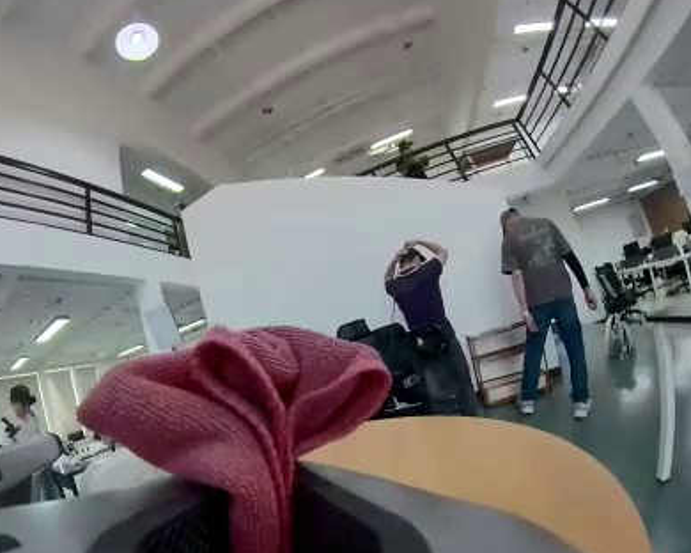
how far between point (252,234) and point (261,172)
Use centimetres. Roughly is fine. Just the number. 470
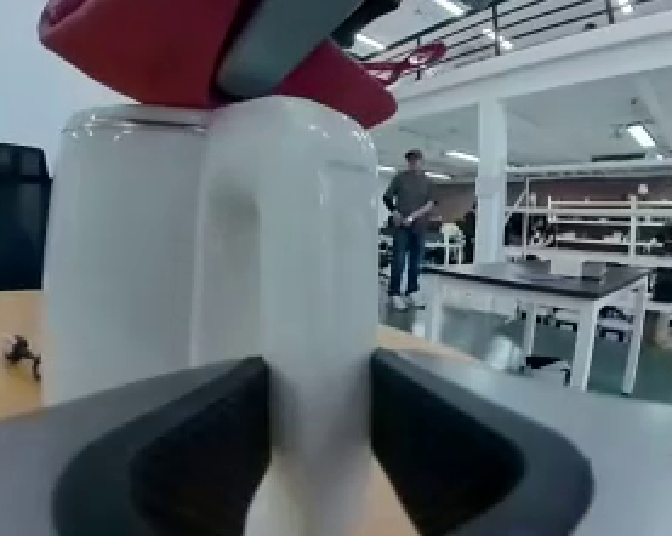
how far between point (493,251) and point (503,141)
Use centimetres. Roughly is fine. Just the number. 120
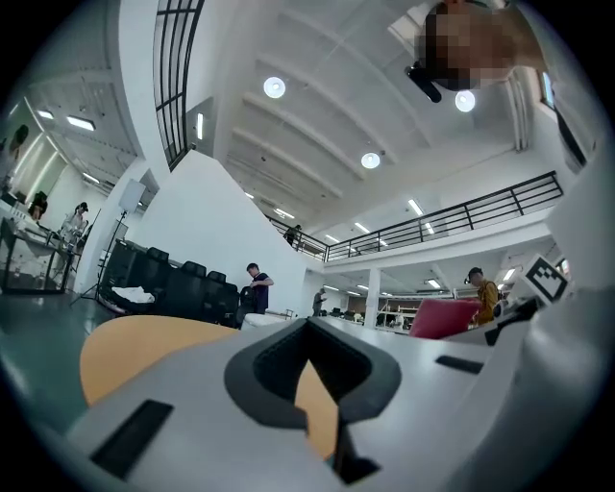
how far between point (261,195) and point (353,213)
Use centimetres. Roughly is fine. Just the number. 496
